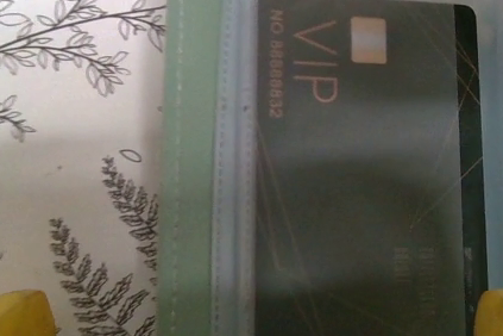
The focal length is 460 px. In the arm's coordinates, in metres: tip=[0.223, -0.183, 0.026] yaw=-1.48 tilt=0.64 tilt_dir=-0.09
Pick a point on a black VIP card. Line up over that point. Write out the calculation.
Black VIP card: pixel (370, 216)
Where the gripper would land: (278, 304)
Offset right in the image: about 0.021 m
Offset up in the image: about 0.018 m
Image right, in the arm's axes = (cos(yaw), sin(yaw)) = (cos(-1.48), sin(-1.48)) = (0.091, -0.996)
Image up, in the arm's axes = (-sin(yaw), cos(yaw)) = (0.996, 0.091)
Move = offset right * image right + offset up * image up = 0.021 * (0.091, -0.996) + 0.018 * (0.996, 0.091) = (0.020, -0.019) m
Goal = tip + move = (0.223, -0.183) + (0.020, -0.019) = (0.243, -0.202) m
Length of the move = sqrt(0.020^2 + (-0.019)^2) = 0.028 m
Already lined up (within 0.02 m)? 0.028 >= 0.02, so no
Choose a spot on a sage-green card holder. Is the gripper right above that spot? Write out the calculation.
Sage-green card holder: pixel (354, 176)
Where the gripper would land: (278, 304)
Offset right in the image: about 0.017 m
Offset up in the image: about 0.027 m
Image right, in the arm's axes = (cos(yaw), sin(yaw)) = (cos(-1.48), sin(-1.48)) = (0.091, -0.996)
Image up, in the arm's axes = (-sin(yaw), cos(yaw)) = (0.996, 0.091)
Move = offset right * image right + offset up * image up = 0.017 * (0.091, -0.996) + 0.027 * (0.996, 0.091) = (0.028, -0.014) m
Goal = tip + move = (0.223, -0.183) + (0.028, -0.014) = (0.251, -0.197) m
Length of the move = sqrt(0.028^2 + (-0.014)^2) = 0.031 m
Lined up (within 0.02 m)? 0.031 >= 0.02, so no
